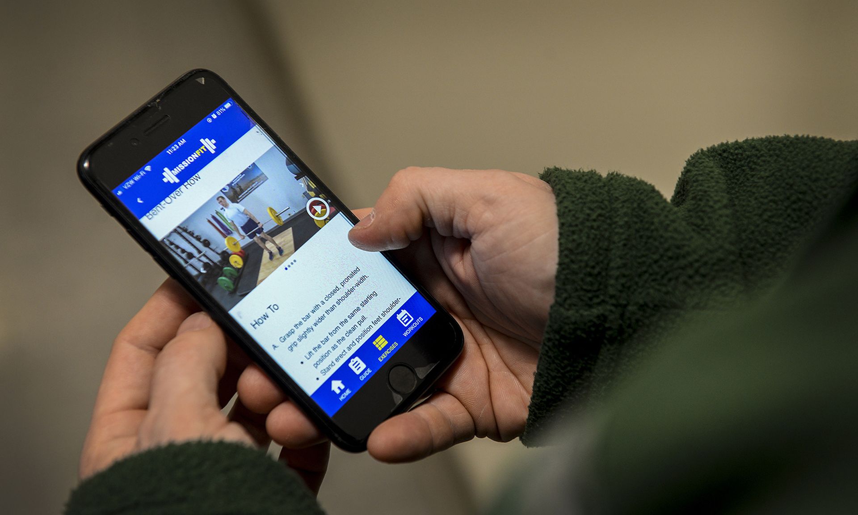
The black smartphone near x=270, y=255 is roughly six centimetres across.
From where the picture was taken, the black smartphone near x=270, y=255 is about twenty-three centimetres away.
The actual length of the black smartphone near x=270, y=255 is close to fourteen centimetres.
